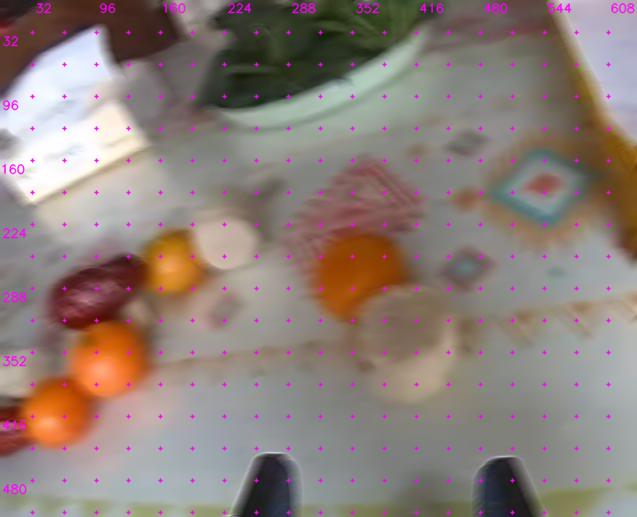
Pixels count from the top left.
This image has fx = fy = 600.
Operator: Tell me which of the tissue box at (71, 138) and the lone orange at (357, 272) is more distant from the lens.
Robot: It would be the tissue box.
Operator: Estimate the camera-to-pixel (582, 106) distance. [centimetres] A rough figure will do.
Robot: It's roughly 28 centimetres from the lens.
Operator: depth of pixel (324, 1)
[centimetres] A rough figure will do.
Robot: Somewhere near 37 centimetres.
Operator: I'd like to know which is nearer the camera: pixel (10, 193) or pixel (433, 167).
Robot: It looks like pixel (433, 167) is nearer.
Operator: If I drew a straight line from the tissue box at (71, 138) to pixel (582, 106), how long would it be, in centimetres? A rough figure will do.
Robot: Approximately 39 centimetres.
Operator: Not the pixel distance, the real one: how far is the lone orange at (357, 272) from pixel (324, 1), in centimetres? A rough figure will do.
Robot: roughly 23 centimetres
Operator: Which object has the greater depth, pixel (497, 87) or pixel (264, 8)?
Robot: Pixel (264, 8) is farther.
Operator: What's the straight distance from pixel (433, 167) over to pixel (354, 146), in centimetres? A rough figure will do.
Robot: The distance is about 6 centimetres.
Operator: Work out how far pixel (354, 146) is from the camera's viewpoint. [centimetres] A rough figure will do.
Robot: It's 34 centimetres away.
